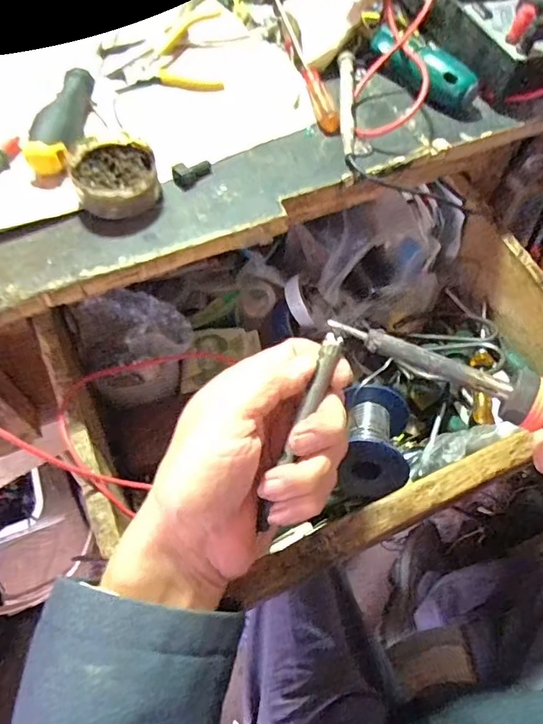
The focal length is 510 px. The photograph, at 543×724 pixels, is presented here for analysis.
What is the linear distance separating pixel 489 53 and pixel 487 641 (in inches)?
21.19

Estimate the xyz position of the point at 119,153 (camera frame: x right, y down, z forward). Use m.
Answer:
(-0.101, -0.139, 0.338)

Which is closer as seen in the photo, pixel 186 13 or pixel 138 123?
pixel 138 123

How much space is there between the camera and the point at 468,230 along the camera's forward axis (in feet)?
1.55

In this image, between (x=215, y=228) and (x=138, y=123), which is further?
(x=138, y=123)

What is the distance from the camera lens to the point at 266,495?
0.26 metres

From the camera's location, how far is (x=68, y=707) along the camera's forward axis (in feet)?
0.74

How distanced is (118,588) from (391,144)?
1.099ft

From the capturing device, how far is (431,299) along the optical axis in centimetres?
48.6

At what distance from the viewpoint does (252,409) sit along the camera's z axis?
0.25m

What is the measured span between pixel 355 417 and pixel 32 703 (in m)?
0.28

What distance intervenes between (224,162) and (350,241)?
0.16 metres

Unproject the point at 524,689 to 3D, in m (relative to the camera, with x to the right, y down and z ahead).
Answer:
(0.232, 0.300, 0.464)

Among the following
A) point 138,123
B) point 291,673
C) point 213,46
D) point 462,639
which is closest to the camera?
point 138,123

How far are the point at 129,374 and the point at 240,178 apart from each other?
0.597ft

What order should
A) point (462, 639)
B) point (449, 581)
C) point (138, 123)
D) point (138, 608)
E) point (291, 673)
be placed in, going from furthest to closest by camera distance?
point (449, 581), point (462, 639), point (291, 673), point (138, 123), point (138, 608)

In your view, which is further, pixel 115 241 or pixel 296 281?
pixel 296 281

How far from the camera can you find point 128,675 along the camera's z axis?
0.23 metres

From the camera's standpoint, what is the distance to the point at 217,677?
0.26m

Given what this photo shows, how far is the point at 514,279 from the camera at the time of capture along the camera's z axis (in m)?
0.44

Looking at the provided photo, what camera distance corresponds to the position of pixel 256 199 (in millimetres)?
339

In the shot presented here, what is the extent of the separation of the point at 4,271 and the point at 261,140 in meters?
0.20

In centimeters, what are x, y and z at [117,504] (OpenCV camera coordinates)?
(-10.2, 9.4, 33.5)
